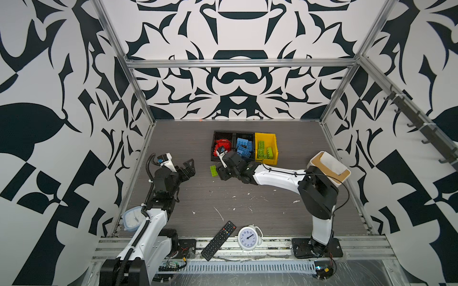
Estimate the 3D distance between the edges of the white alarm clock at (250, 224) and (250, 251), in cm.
10.0
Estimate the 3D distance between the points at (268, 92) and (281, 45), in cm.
27.7
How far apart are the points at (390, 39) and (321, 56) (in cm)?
27.2
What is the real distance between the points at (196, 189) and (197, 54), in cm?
69.7
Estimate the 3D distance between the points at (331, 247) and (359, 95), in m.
0.758
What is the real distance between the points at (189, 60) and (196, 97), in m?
0.242
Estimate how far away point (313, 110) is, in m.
1.231
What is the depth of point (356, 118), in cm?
98.0
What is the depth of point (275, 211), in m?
0.860
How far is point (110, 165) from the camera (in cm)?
85.2
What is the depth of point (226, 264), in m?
0.720
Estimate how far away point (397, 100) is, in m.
0.700
